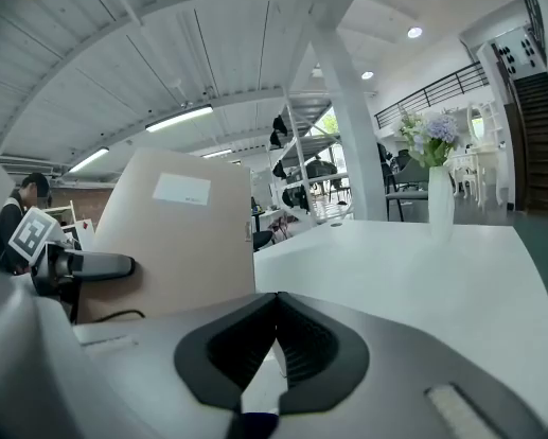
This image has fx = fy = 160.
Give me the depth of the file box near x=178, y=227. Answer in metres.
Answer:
approx. 0.227m
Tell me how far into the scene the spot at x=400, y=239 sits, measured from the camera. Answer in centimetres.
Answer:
approx. 42.4cm
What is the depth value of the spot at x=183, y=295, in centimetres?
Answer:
approx. 18.9cm
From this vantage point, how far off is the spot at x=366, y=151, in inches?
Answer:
approx. 47.7in
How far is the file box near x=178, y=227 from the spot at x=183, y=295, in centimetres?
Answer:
approx. 10.0cm
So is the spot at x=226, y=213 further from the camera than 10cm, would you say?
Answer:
yes
